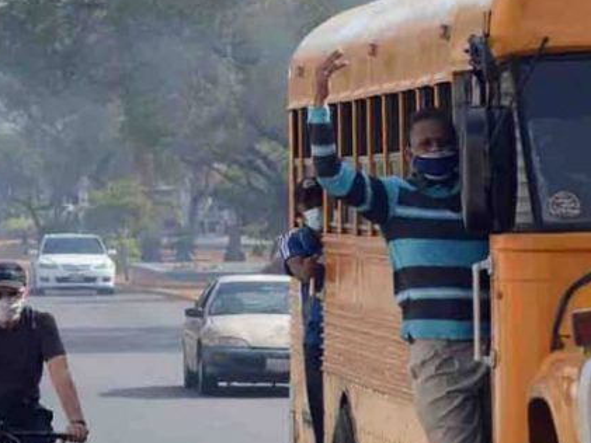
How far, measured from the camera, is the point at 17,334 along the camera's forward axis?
1254 centimetres

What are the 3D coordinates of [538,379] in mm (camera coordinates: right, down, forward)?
(737, 479, 8577)

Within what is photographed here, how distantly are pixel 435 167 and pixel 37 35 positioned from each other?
60247mm

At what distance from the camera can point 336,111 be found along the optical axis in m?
12.8

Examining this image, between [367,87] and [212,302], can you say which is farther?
[212,302]

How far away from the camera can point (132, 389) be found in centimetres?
3310

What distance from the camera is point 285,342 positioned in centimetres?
3078

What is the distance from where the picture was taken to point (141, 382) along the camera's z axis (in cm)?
3447

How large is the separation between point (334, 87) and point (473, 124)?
13.7 ft

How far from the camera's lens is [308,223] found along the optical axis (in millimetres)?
12837

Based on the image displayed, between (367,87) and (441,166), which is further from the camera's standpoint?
(367,87)

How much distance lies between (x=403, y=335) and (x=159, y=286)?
6281cm

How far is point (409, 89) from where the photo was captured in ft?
35.3

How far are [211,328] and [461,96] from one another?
850 inches

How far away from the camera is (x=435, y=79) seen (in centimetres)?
1008

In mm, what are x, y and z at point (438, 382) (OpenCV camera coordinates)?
(477, 536, 9439)

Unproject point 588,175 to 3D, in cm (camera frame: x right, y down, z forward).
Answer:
(91, -14, 876)

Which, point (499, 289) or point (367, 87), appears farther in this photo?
point (367, 87)

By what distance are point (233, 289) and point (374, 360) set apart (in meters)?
21.2

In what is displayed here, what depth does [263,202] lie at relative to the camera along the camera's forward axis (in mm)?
74537

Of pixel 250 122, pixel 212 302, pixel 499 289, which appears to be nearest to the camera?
pixel 499 289

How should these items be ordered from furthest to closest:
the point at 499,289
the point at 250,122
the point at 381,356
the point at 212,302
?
1. the point at 250,122
2. the point at 212,302
3. the point at 381,356
4. the point at 499,289

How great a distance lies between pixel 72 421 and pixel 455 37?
11.9ft
